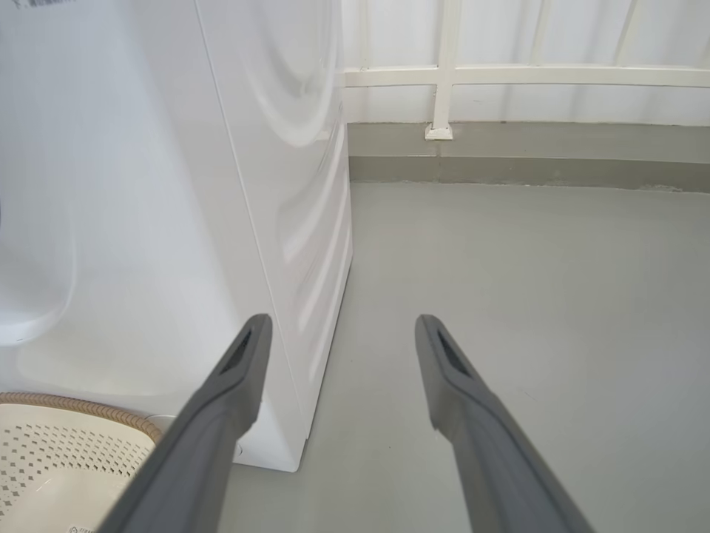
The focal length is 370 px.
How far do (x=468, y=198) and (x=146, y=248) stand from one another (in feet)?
2.954

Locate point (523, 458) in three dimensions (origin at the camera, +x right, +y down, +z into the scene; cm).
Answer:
(3.0, 3.4, 6.2)

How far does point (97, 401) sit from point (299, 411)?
22.1 centimetres

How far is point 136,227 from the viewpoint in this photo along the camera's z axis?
7.79 inches

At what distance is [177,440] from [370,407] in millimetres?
486

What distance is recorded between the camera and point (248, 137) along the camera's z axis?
0.235m

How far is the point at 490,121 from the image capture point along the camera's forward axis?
47.49 inches

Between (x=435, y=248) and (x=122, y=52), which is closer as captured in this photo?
(x=122, y=52)

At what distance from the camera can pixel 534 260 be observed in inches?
30.52

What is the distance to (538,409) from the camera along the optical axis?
50.8 centimetres

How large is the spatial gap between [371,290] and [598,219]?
1.916 feet

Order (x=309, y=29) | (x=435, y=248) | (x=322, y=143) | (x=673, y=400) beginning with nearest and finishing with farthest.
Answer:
(x=309, y=29) → (x=322, y=143) → (x=673, y=400) → (x=435, y=248)

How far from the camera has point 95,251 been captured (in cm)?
21.4

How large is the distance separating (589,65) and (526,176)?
32.7 centimetres

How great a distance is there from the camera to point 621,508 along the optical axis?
0.404 m

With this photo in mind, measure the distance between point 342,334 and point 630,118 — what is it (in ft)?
3.729

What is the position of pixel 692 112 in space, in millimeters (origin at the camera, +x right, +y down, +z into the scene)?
(982, -449, 1100)

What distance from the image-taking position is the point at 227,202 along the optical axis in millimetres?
215

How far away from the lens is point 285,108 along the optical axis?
30.7 centimetres

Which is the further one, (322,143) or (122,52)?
(322,143)

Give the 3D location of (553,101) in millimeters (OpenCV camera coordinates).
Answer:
(592, -494, 1144)

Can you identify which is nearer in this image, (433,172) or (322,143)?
(322,143)

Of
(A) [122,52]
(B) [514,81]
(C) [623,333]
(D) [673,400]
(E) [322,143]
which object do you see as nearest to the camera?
(A) [122,52]
